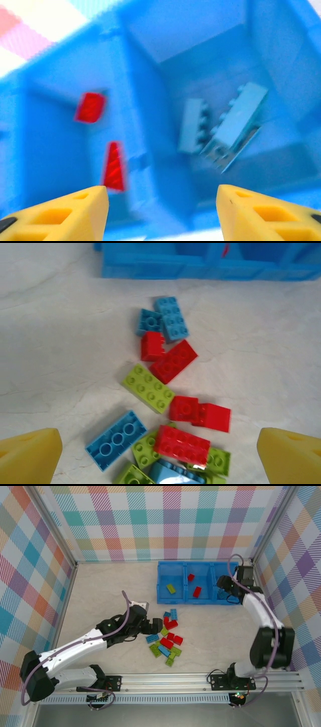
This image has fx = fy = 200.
(1) the surface at (258, 284) vs the upside-down blue lego at (116, 439), which is further away
Solution: the surface at (258, 284)
(2) For this image, determine the depth of the red lego at (182, 445). In millimeters, please.
Solution: 228 millimetres
(3) nearer the camera? the surface at (136, 259) or the surface at (246, 373)
Solution: the surface at (136, 259)
(4) Tell me the distance from the viewpoint to the lime lego at (148, 388). In millimeters, please.
Solution: 244 millimetres
(5) quick q: the surface at (21, 421) farther from cam than the surface at (194, 406)?
Solution: nope
(6) Say the depth of the surface at (107, 274). In millimeters, please.
Solution: 249 millimetres
